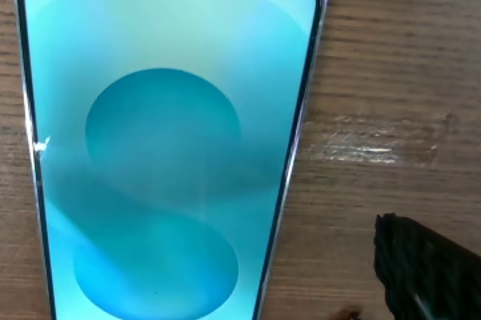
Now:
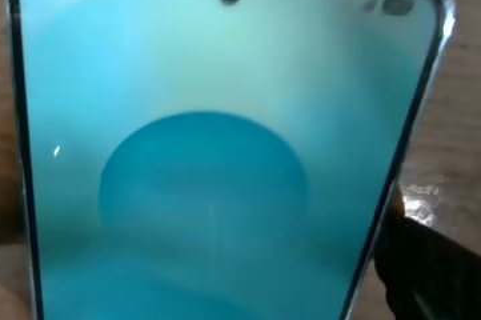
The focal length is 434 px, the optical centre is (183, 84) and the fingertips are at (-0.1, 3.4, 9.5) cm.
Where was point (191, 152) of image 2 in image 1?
[150, 99]
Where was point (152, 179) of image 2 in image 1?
[124, 120]
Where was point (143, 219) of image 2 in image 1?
[119, 151]
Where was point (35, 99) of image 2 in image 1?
[37, 65]
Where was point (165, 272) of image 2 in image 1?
[138, 192]
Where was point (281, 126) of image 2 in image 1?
[214, 77]
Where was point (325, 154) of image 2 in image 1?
[248, 97]
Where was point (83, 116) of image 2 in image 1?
[72, 74]
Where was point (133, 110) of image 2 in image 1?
[107, 70]
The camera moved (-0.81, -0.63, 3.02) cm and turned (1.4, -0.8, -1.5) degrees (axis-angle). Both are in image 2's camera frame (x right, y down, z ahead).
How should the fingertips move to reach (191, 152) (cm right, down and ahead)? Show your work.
In image 1: (150, 99)
Lens distortion: small
With the camera's turn undone = (150, 99) rotated by (-1.4, 0.8, 1.5) degrees = (156, 109)
Shift in y = 109 - 152 = -43 px
Pixels from centre = 109 - 84 = 25 px
Depth = (focal length * move down - pixels from centre * move ahead) / shift = (434 * (-0.63) - 25 * 3.02) / (-43) = (-273.42 - 75.5) / (-43) = -348.92 / (-43) = 8.1 cm
Right of the camera = (x - centre x) * depth / focal length = (191 - 183) * 8.1 / 434 = 0.1 cm
Down from the camera = (y - centre y) * depth / focal length = (152 - 84) * 8.1 / 434 = 1.3 cm
Offset = (right, down, depth) - fingertips = (0.1, 1.3, 8.1) - (-0.1, 3.4, 9.5) = (0.2, -2.1, -1.4) cm
If I closed now, would that point be between the fingertips? no
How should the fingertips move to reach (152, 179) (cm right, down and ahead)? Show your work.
In image 1: (124, 120)
Lens distortion: small
With the camera's turn undone = (124, 120) rotated by (-1.4, 0.8, 1.5) degrees = (129, 129)
Shift in y = 129 - 179 = -50 px
Pixels from centre = 129 - 84 = 45 px
Depth = (focal length * move down - pixels from centre * move ahead) / shift = (434 * (-0.63) - 45 * 3.02) / (-50) = (-273.42 - 135.9) / (-50) = -409.32 / (-50) = 8.2 cm
Right of the camera = (x - centre x) * depth / focal length = (152 - 183) * 8.2 / 434 = -0.6 cm
Down from the camera = (y - centre y) * depth / focal length = (179 - 84) * 8.2 / 434 = 1.8 cm
Offset = (right, down, depth) - fingertips = (-0.6, 1.8, 8.2) - (-0.1, 3.4, 9.5) = (-0.5, -1.6, -1.3) cm
If I closed now, would that point be between the fingertips? no
